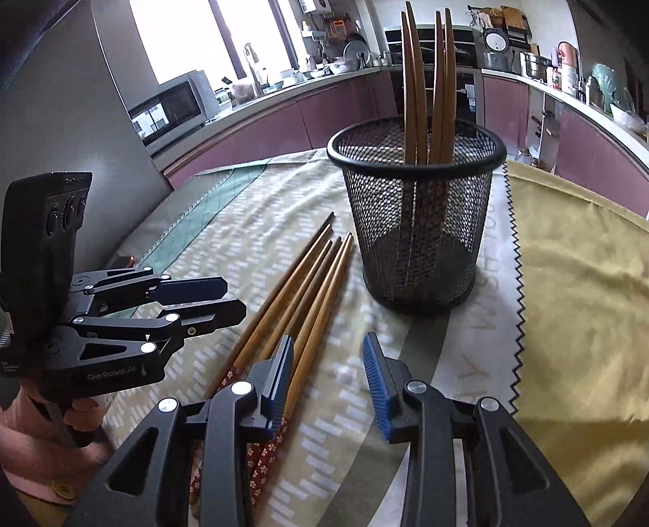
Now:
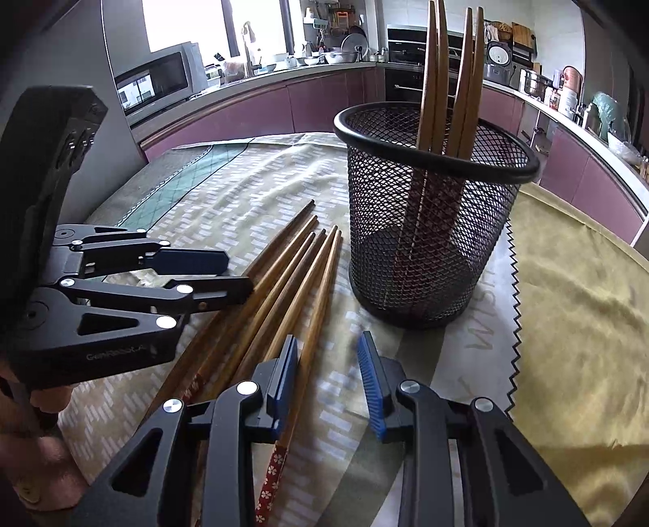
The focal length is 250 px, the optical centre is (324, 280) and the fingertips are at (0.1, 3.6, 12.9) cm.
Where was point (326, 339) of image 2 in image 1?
[344, 329]
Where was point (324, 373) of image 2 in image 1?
[343, 359]
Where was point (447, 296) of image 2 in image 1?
[447, 282]
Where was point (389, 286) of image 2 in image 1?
[394, 280]
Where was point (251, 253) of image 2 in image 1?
[278, 263]
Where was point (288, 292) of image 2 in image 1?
[311, 293]
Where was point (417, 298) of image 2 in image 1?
[420, 288]
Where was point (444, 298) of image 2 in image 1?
[445, 285]
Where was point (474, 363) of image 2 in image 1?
[478, 343]
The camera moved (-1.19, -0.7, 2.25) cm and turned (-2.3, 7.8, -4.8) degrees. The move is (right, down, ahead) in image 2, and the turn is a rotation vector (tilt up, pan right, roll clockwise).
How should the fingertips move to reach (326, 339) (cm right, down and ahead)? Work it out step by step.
Same point in image 1: (344, 329)
Lens distortion: small
Without the rotation = (344, 329) rotated by (2.3, -7.8, 4.8) degrees = (306, 319)
Parallax in x = 306 − 326 = -20 px
Pixels from centre = 306 − 324 = -18 px
Depth = (focal length × move right − pixels from centre × move ahead) ÷ parallax = (250 × (-1.19) − (-18) × 2.25) ÷ (-20) = (-297.5 − (-40.5)) ÷ (-20) = -257 ÷ (-20) = 12.8 cm
Right of the camera = (x − centre x) × depth ÷ focal length = (326 − 324) × 12.8 ÷ 250 = 0.1 cm
Down from the camera = (y − centre y) × depth ÷ focal length = (339 − 280) × 12.8 ÷ 250 = 3.0 cm
Offset = (right, down, depth) − fingertips = (0.1, 3.0, 12.8) − (0.1, 3.6, 12.9) = (0.0, -0.6, -0.1) cm
Would the fingertips close on that exact spot? yes
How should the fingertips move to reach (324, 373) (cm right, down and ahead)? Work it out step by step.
Same point in image 1: (343, 359)
Lens distortion: too large to triangulate
Estimated depth ≈ 11.9 cm
Right of the camera ≈ 0.0 cm
Down from the camera ≈ 4.7 cm
Offset = (right, down, depth) − fingertips = (0.0, 4.7, 11.9) − (0.1, 3.6, 12.9) = (-0.1, 1.1, -1.0) cm
Would the fingertips close on that exact spot? yes
